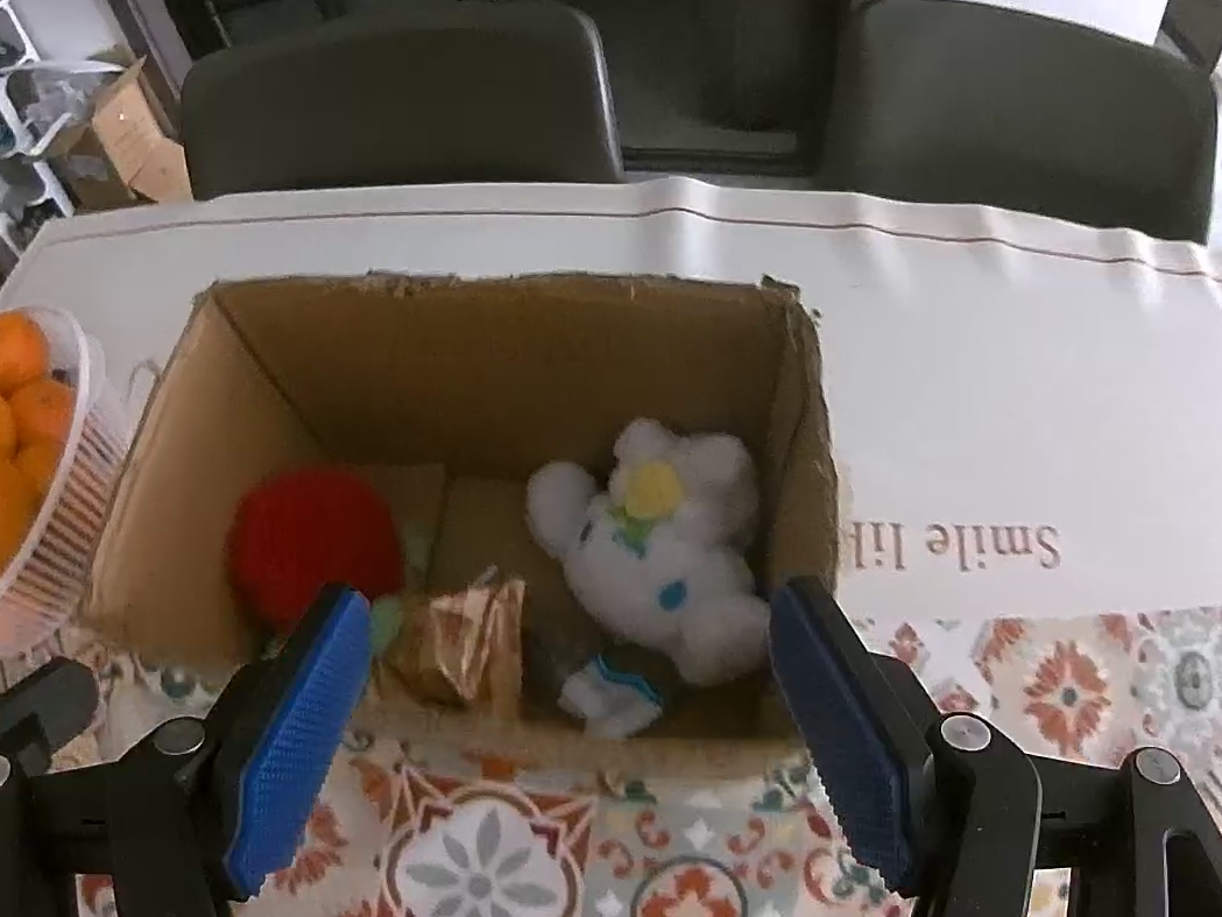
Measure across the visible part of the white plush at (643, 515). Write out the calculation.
Physical size ≈ 9.5 cm
Opposite edges: (638, 417), (650, 651)
Size in the image = √((650 - 638)² + (651 - 417)²) = 234 px
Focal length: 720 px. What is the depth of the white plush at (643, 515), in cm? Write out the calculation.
Depth = focal length × physical size / size in the image = 720 × 9.5 / 234 = 29.2 cm
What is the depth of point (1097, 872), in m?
0.055
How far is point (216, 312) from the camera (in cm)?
26.9
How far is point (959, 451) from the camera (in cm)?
35.1
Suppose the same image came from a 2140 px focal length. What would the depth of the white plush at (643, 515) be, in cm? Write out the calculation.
Depth = focal length × physical size / size in the image = 2140 × 9.5 / 234 = 86.9 cm
